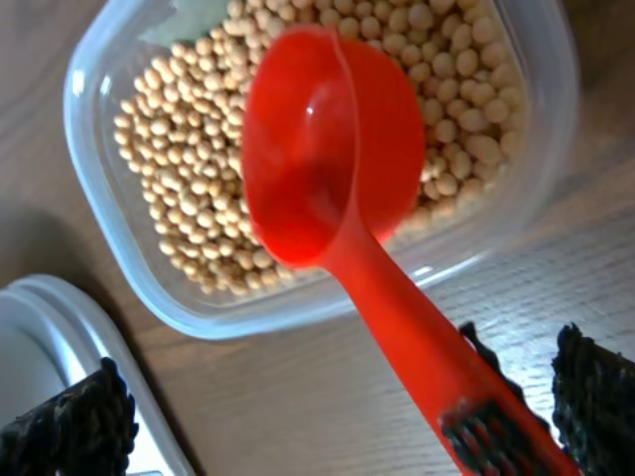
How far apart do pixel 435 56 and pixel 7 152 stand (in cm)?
33.2

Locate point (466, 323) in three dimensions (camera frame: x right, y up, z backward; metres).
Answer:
(0.064, -0.037, -0.182)

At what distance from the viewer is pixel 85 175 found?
0.541 feet

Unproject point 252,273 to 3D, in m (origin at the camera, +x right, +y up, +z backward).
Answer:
(-0.025, -0.013, -0.163)

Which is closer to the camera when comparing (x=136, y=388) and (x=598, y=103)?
(x=598, y=103)

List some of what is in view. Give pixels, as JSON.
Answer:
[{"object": "clear tub", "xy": [106, 198]}, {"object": "red scoop", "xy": [331, 146]}]

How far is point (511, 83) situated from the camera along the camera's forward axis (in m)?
0.108

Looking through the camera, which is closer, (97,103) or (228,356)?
(97,103)

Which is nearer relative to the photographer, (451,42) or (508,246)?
(451,42)

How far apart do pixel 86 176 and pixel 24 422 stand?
0.114 meters

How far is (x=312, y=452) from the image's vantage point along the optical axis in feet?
0.812

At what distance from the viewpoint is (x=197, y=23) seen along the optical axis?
14.7 centimetres

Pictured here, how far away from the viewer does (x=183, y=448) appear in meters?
0.306

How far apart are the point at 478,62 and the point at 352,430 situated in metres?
0.191

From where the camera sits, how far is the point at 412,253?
0.124 metres

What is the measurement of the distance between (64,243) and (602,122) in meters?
0.333

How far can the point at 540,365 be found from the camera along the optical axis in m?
0.173

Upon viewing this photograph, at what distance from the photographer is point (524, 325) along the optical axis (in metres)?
0.172
